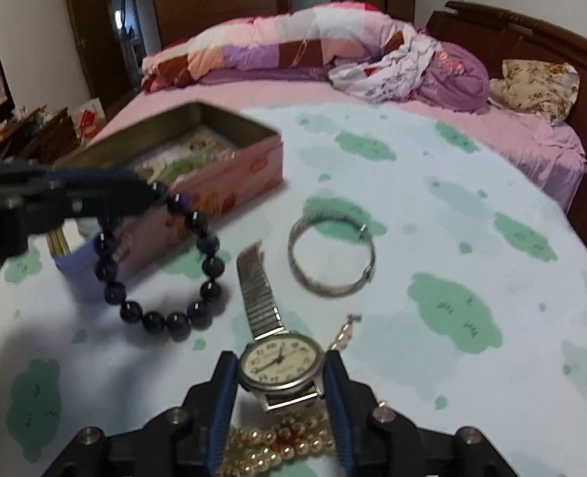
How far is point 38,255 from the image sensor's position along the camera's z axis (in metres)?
0.19

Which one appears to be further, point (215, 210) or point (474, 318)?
point (215, 210)

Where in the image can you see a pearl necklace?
[280,444]

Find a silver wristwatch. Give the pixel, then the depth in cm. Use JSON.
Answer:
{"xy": [277, 366], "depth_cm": 10.7}

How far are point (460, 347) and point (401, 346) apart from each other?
0.04 m

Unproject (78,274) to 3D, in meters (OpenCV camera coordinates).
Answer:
(-0.134, 0.018, 0.150)

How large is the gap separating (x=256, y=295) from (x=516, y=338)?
0.539 ft

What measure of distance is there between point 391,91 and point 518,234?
2.683 feet

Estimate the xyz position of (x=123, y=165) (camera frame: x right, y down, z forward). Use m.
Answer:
(-0.183, -0.086, 0.283)

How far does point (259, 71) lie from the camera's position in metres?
1.02

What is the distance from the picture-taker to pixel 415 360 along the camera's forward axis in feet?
0.46

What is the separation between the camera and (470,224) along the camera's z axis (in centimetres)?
21.6

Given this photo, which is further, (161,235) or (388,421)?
(161,235)

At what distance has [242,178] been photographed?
0.735 ft

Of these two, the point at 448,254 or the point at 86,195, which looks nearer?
the point at 86,195

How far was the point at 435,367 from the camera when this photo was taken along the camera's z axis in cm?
13.6

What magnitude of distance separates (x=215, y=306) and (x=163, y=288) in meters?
0.04

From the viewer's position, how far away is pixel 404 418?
2.70 inches

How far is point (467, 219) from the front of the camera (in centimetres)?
22.0
